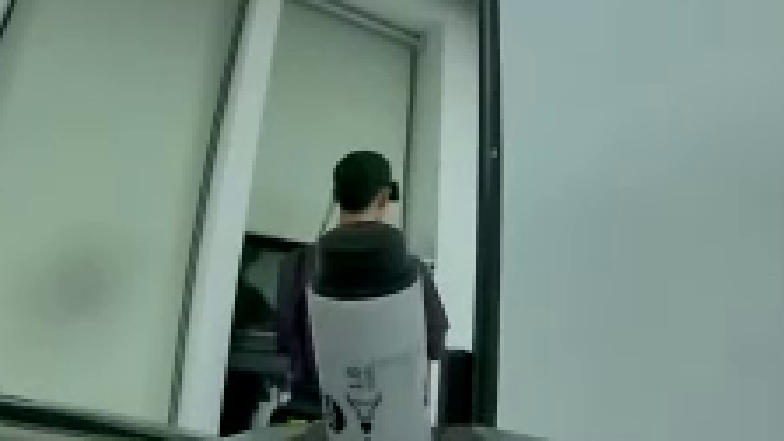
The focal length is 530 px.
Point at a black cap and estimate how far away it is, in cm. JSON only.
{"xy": [365, 264], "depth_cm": 9.1}
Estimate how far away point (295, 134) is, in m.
1.825
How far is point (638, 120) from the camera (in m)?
0.158
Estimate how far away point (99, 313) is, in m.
1.334
